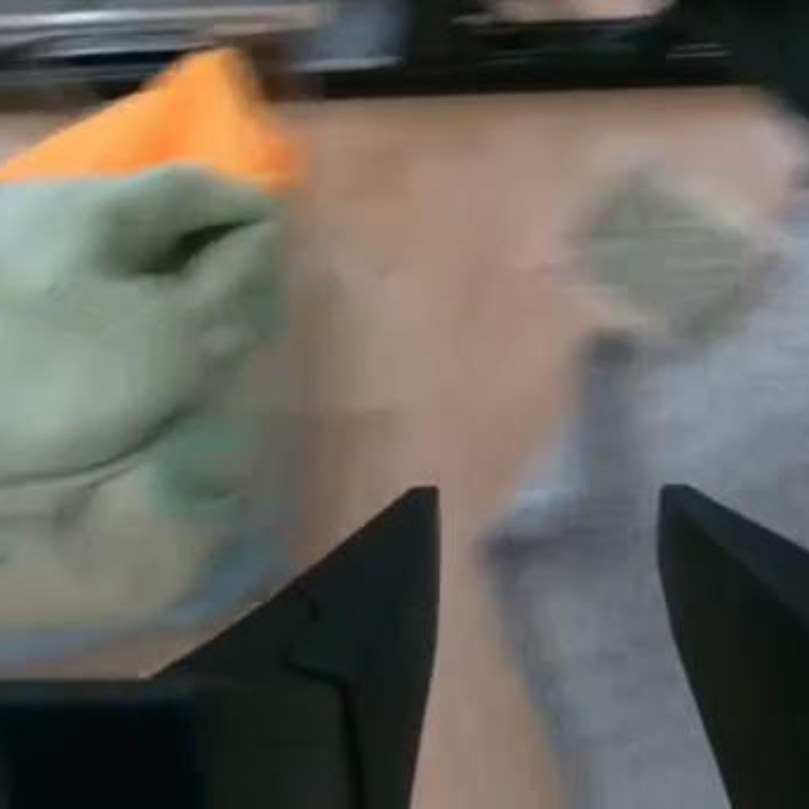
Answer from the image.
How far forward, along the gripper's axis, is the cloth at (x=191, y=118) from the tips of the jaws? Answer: 21 cm
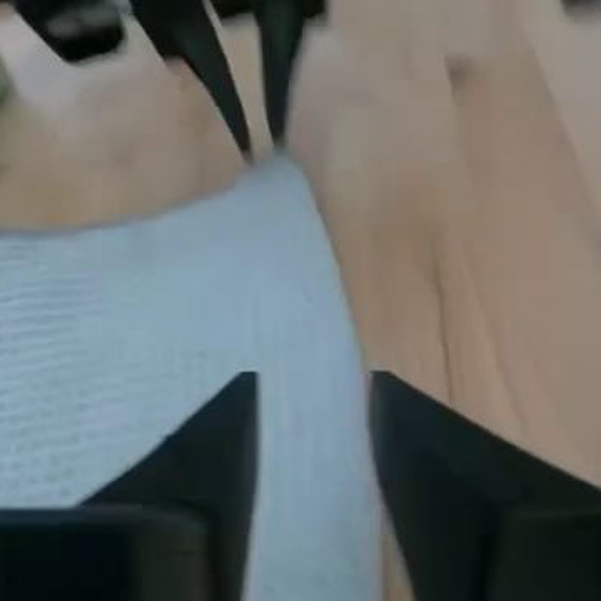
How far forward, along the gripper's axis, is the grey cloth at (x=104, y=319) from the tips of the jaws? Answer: 14 cm
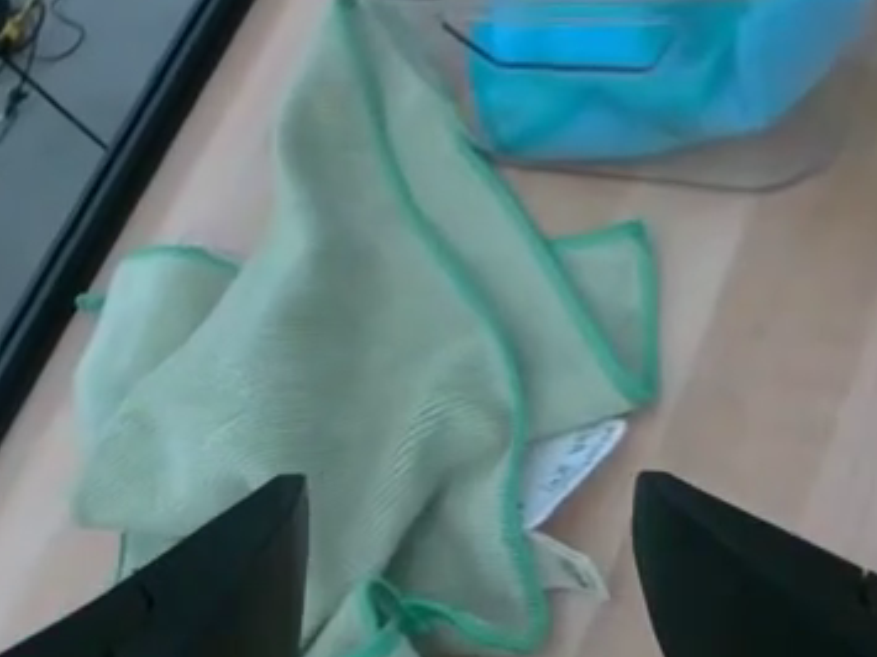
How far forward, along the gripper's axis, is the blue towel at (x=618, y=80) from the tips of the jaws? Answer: 21 cm
